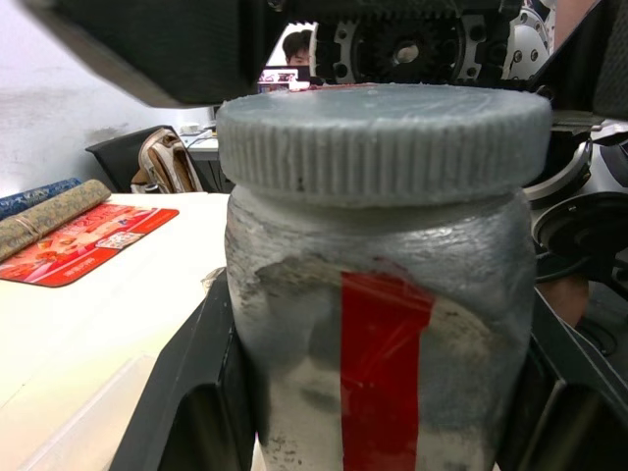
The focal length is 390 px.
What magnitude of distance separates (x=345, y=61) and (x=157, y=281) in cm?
44.3

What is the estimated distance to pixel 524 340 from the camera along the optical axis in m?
0.060

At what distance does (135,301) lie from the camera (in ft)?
1.473

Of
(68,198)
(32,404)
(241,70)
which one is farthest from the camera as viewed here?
(68,198)

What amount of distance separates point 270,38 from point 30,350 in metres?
0.416

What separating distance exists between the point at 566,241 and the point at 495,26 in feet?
0.713

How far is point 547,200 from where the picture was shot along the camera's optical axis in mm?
252

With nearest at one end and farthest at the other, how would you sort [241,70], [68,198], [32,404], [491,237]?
[491,237]
[241,70]
[32,404]
[68,198]

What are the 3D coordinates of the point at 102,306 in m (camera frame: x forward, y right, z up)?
(0.444, -0.240, -0.083)

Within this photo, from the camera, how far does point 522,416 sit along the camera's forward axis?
6.2 centimetres

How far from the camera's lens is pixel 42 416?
0.297 metres

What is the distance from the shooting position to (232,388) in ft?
0.203

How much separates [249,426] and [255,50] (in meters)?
0.086

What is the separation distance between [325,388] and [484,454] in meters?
0.031

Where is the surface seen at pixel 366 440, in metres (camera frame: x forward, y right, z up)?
(0.062, 0.009, -0.033)

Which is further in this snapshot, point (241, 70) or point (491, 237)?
point (241, 70)

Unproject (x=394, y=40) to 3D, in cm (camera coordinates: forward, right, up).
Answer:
(11.2, 2.5, 5.7)

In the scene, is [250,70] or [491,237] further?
[250,70]

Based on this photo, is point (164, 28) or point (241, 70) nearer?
point (164, 28)

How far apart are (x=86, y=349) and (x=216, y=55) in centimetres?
38.1

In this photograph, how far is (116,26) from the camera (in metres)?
0.061

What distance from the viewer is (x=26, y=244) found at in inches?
23.53

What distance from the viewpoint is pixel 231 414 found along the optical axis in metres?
0.062
